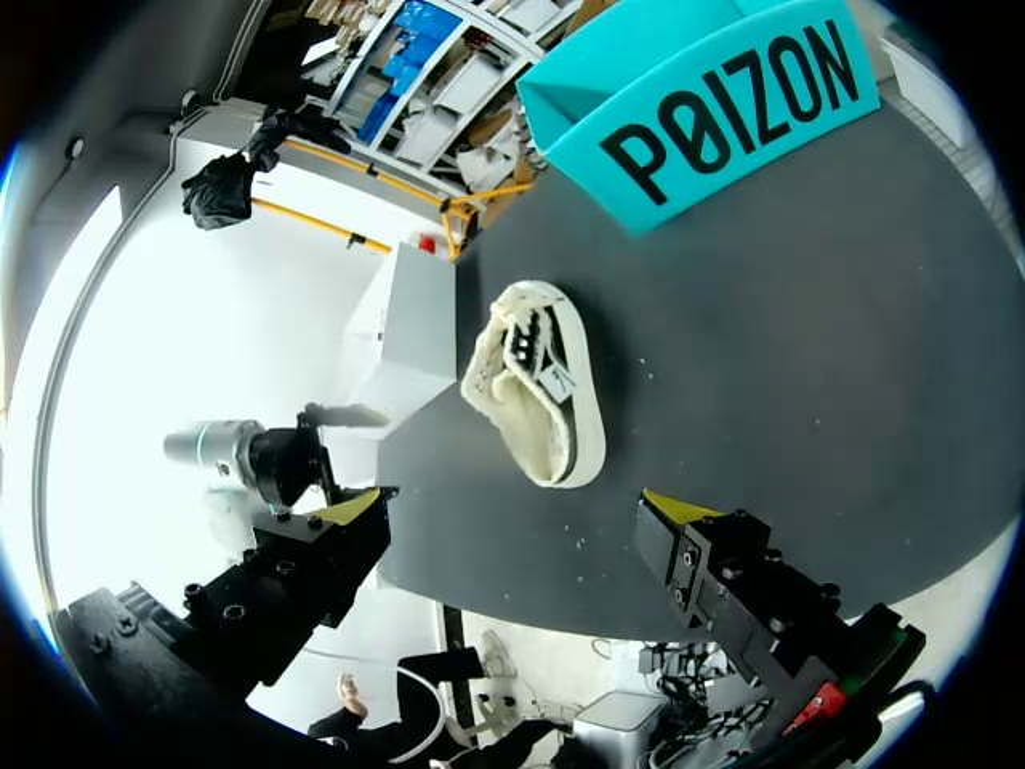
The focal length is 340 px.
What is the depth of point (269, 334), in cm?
142.7
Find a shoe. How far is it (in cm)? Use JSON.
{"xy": [538, 386], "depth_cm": 30.0}
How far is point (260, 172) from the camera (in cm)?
140.3
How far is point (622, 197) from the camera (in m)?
0.29
